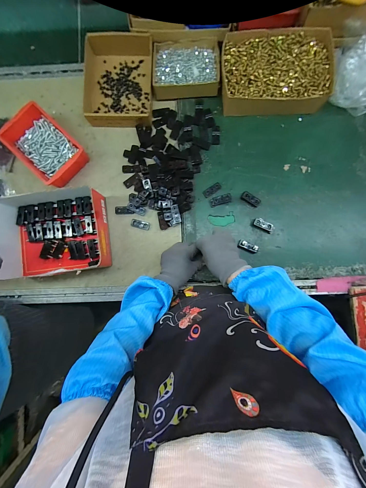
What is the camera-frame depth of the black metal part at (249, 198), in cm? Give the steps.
Opposite edges: (241, 193), (259, 205)
Physical size across the line of sight ~ 5.6 cm
Size in the image = sqrt((259 - 241)**2 + (205 - 193)**2) = 22 px
Focal length ~ 210 px
Distance = focal length * physical size / size in the image = 210 * 5.6 / 22 = 53.5 cm
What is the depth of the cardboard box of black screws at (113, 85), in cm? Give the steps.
Opposite edges: (117, 32), (117, 127)
Physical size across the line of sight ~ 25.9 cm
Size in the image = 127 - 32 = 95 px
Distance = focal length * physical size / size in the image = 210 * 25.9 / 95 = 57.3 cm
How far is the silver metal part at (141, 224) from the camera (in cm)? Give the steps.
Opposite edges: (131, 222), (150, 227)
Physical size across the line of sight ~ 5.4 cm
Size in the image = sqrt((150 - 131)**2 + (227 - 222)**2) = 20 px
Distance = focal length * physical size / size in the image = 210 * 5.4 / 20 = 56.7 cm
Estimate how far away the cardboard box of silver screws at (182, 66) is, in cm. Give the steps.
Opposite edges: (152, 70), (220, 70)
Physical size across the line of sight ~ 18.4 cm
Size in the image = 220 - 152 = 68 px
Distance = focal length * physical size / size in the image = 210 * 18.4 / 68 = 56.8 cm
